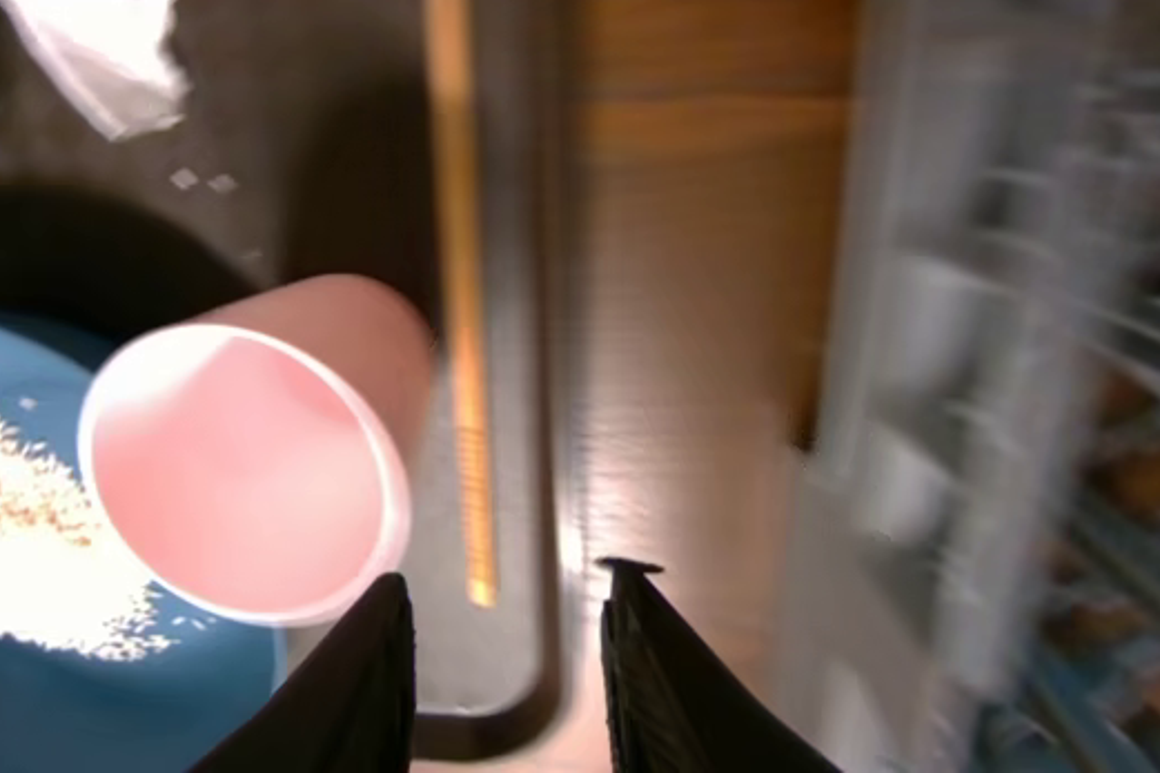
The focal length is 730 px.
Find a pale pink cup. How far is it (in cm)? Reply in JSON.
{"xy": [257, 406], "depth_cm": 22.2}
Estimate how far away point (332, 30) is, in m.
0.203
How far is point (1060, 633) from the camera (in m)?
0.243
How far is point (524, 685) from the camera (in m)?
0.284
